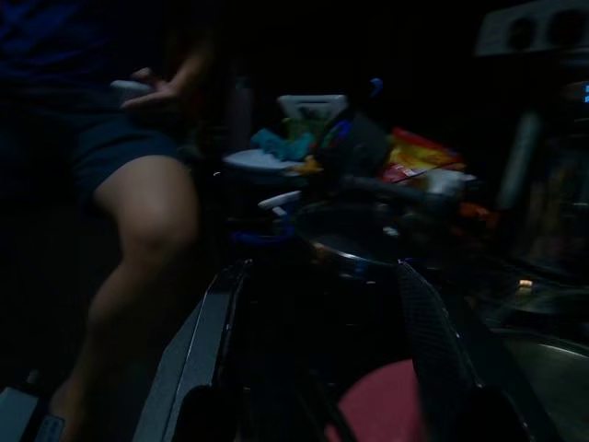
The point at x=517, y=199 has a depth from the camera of 40.2 centimeters.
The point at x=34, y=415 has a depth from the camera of 70.2 centimeters.
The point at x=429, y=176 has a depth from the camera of 65.0 centimeters.
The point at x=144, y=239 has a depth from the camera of 51.1 centimeters.
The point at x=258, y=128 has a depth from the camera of 103.7 centimeters.
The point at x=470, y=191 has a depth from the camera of 58.3 centimeters.
